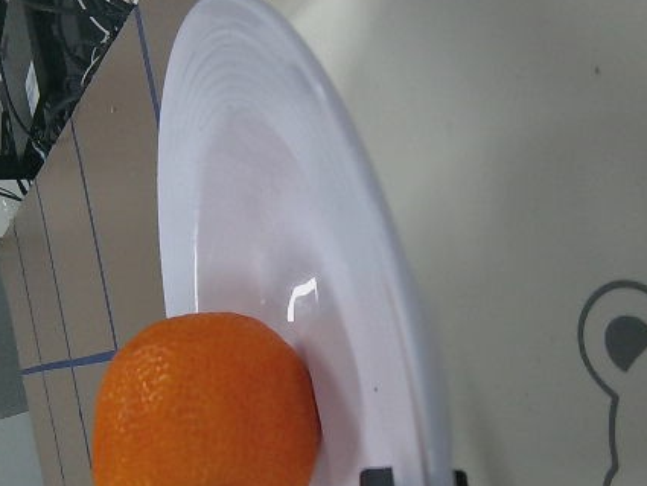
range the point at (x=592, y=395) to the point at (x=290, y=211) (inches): 4.2
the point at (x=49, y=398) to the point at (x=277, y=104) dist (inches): 38.3
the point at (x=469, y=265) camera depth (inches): 9.5
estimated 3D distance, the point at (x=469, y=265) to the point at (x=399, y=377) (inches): 5.2
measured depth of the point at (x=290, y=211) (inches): 8.8
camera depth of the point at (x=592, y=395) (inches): 8.0
